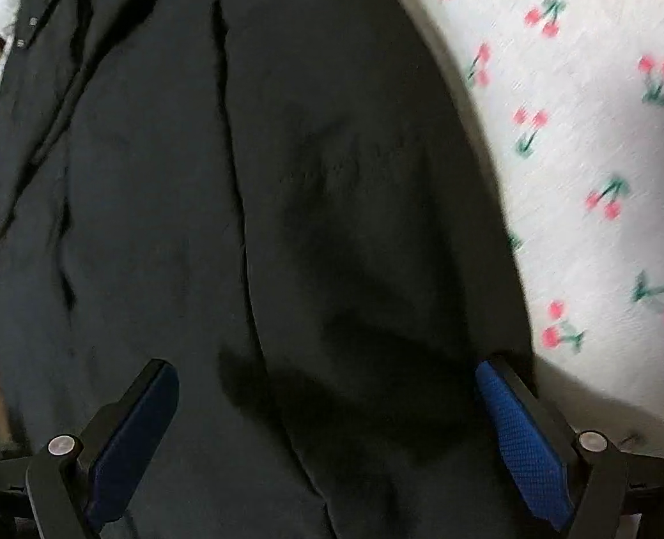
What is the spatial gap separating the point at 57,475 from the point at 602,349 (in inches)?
5.30

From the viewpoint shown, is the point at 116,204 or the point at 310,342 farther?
the point at 116,204

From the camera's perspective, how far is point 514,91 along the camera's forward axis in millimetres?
99

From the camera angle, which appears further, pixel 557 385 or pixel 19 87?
pixel 19 87

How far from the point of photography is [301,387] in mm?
131

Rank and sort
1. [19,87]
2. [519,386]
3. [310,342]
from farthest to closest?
[19,87] > [310,342] > [519,386]

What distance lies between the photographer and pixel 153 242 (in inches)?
7.49

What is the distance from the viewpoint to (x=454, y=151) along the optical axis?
0.112 meters

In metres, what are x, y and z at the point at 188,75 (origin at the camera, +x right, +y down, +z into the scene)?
(-0.072, -0.097, 0.173)

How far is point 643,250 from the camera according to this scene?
0.079m

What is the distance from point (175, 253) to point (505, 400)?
154mm

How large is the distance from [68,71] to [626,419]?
431 millimetres

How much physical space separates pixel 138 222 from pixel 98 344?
9.4cm

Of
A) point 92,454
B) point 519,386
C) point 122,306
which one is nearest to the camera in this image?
point 92,454

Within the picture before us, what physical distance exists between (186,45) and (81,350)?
0.714ft

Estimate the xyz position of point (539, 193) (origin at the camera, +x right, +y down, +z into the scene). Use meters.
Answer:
(0.060, -0.021, 0.101)

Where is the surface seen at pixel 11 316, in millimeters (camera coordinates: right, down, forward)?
(-378, 61, 351)

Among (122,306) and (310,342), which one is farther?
(122,306)

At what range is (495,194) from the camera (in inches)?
4.47

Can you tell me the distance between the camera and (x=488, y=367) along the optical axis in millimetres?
104

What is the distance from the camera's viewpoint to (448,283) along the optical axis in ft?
0.380

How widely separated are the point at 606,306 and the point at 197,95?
7.30 inches

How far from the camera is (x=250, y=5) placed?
150mm
